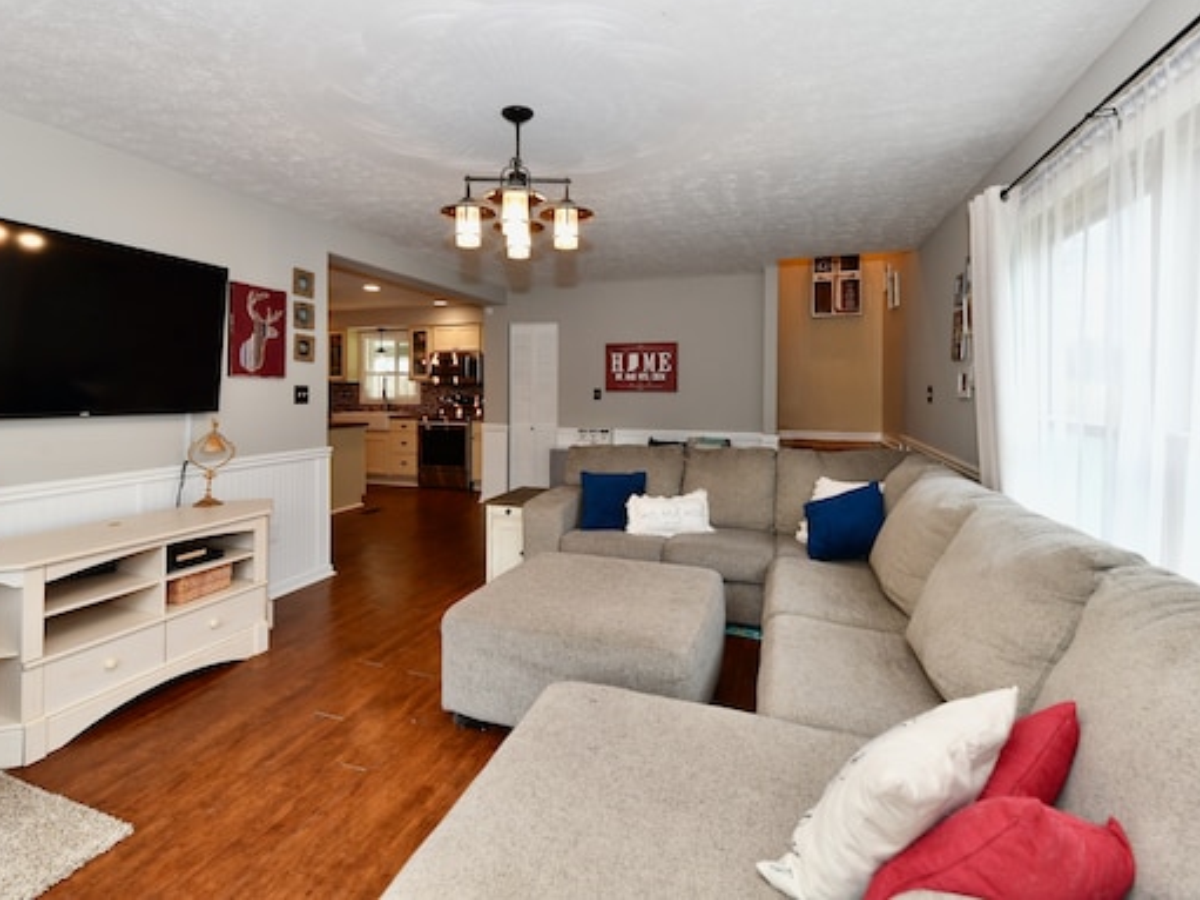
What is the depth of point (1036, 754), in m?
0.992
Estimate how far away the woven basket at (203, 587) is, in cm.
276.1
